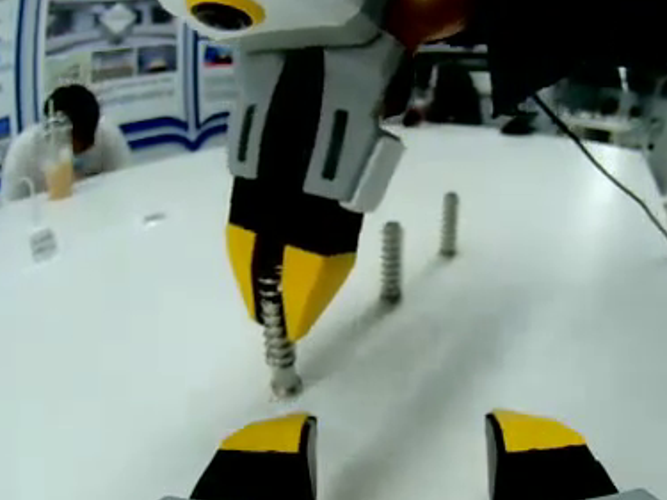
I'd like the distance from the camera to point (634, 289).
A: 25 centimetres B: 14 centimetres
A
Which one is deeper in the image, point (351, 98) or point (532, 321)?
A: point (532, 321) B: point (351, 98)
A
Between point (532, 321) and point (634, 289), what's the distance?
A: 12 centimetres B: 23 centimetres
A
How much extra depth does point (532, 161) have over point (312, 401)?
A: 40 centimetres B: 61 centimetres
B
Is point (201, 93) less than 90 centimetres out from the lens?
A: Yes B: No
B
What is the direct line distance between point (351, 98) and point (532, 161)?
A: 51 centimetres B: 215 centimetres C: 83 centimetres D: 133 centimetres
C
